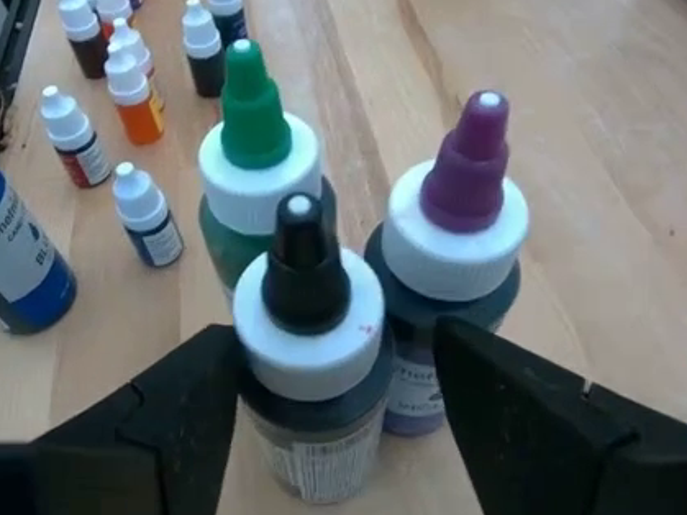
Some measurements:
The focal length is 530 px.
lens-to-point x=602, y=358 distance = 0.193 m
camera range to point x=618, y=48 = 0.294 m
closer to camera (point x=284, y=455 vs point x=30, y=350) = point x=284, y=455
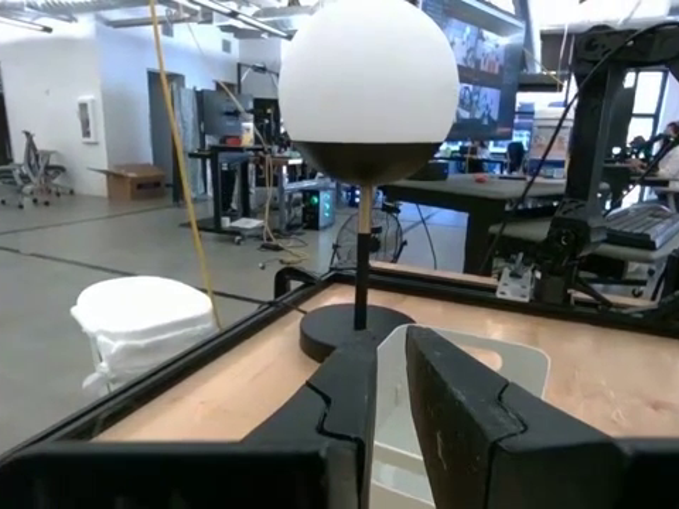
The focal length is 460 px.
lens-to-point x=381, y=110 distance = 0.442 m
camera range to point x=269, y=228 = 4.833 m
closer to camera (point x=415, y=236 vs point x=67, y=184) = point x=415, y=236
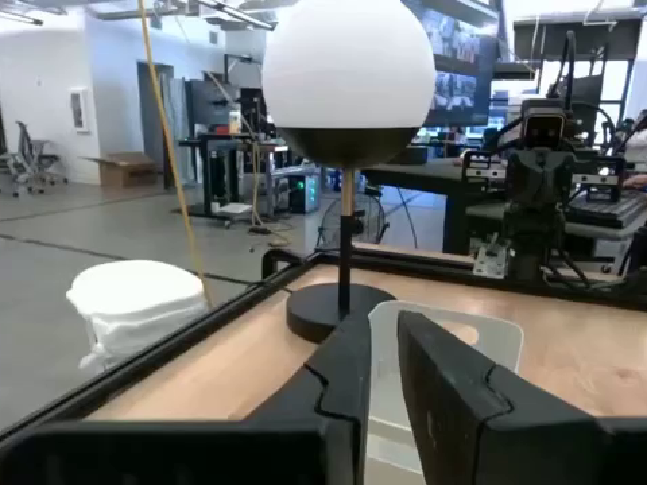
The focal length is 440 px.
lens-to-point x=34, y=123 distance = 5.899 m
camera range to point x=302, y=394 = 0.065 m
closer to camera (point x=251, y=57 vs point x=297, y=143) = point x=297, y=143
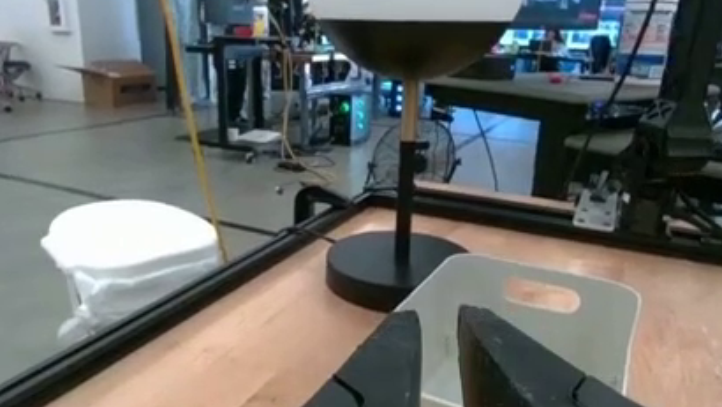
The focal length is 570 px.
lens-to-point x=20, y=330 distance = 2.037 m
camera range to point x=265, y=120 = 5.147 m
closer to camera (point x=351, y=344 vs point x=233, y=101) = point x=351, y=344
